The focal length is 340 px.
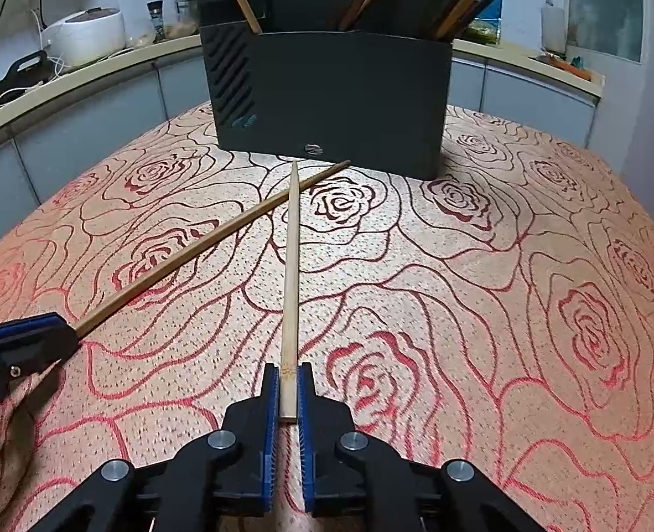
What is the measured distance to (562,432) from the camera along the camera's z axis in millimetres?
110

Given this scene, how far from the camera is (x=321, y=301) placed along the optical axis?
165 mm

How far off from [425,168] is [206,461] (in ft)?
0.840

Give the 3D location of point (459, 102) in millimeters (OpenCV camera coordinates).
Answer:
(427, -517, 931)

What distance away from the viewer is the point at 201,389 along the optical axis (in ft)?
0.413

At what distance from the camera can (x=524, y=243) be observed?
0.686ft

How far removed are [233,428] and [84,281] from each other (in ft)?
0.513

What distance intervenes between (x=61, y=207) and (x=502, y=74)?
3.624ft

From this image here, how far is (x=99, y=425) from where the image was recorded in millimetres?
107

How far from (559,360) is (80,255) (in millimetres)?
298

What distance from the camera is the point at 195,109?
0.451 metres

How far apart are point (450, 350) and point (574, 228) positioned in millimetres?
190

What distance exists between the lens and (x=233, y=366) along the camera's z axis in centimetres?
13.5

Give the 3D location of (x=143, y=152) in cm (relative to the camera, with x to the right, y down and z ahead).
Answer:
(-20.1, -13.2, 32.9)

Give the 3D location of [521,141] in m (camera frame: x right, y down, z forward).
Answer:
(0.260, -0.166, 0.378)

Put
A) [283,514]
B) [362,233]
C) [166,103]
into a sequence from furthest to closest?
[166,103] > [362,233] > [283,514]

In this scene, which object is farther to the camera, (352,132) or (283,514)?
(352,132)

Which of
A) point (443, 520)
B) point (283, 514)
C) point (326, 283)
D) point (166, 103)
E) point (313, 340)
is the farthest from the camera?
point (166, 103)

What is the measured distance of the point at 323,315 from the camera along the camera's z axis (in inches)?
6.21

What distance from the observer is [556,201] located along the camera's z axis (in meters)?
0.263

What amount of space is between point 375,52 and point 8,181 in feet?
2.216

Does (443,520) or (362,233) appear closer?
(443,520)
